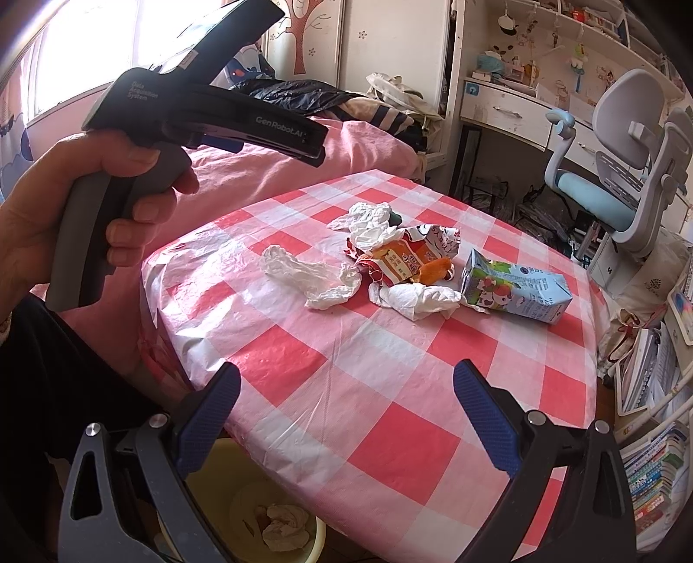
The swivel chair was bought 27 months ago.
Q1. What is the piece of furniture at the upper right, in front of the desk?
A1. It is a grey swivel chair with a blue seat.

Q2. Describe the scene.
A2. A table with a red and white checked cover holds crumpled tissues, wrappers and a blue carton, with a bin below its edge. A hand at the left holds a dark gripper device, and two gripper jaws reach in from the bottom. Behind the table are a bed with pink bedding, a desk and a swivel chair.

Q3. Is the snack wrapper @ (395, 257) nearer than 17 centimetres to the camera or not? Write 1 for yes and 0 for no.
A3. 0

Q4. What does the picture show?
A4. It shows a bedroom with rubbish on a checked table, a hand holding a gripper device, and another gripper's jaws in the foreground.

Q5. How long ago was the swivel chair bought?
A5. The swivel chair was bought 27 months ago.

